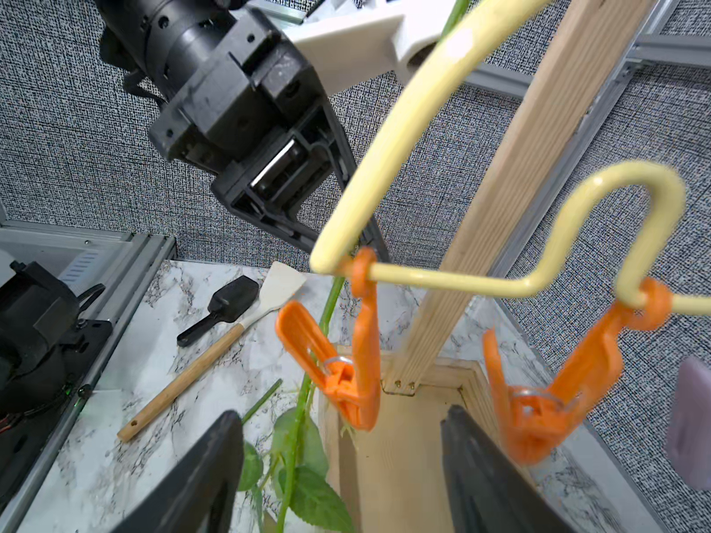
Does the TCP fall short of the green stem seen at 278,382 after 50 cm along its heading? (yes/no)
no

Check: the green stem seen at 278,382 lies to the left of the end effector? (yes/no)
yes

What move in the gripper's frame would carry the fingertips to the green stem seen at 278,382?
left 9.0 cm, down 24.4 cm, forward 24.0 cm

